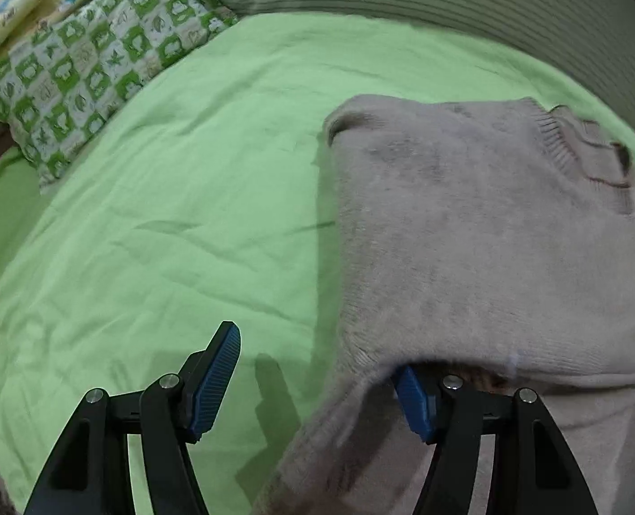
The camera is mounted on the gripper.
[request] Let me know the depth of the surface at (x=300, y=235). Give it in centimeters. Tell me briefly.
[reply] The camera is separated from the surface at (x=300, y=235) by 19.0 centimeters.
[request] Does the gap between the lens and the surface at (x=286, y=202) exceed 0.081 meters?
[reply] yes
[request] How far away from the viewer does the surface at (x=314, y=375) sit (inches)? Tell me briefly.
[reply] The surface at (x=314, y=375) has a depth from the camera of 6.1 inches.
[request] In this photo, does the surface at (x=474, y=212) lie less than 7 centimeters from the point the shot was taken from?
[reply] no
